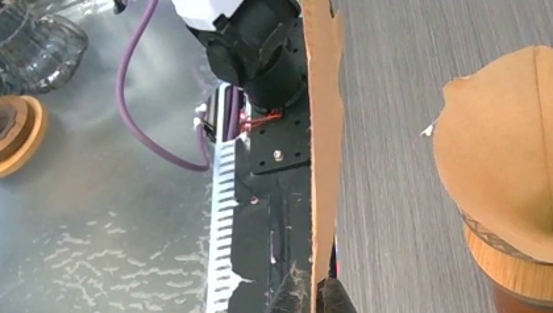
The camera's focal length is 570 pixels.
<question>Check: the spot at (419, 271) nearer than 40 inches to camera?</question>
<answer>yep</answer>
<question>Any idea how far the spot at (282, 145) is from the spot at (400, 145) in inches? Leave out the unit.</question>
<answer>4.9</answer>
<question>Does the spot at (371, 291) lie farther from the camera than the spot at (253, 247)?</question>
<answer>nope</answer>
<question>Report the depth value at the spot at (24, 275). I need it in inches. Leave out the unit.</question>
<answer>26.7</answer>
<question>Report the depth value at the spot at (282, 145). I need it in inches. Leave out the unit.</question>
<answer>23.6</answer>
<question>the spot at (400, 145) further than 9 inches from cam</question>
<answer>yep</answer>
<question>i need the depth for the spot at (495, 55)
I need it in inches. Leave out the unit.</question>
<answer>21.6</answer>
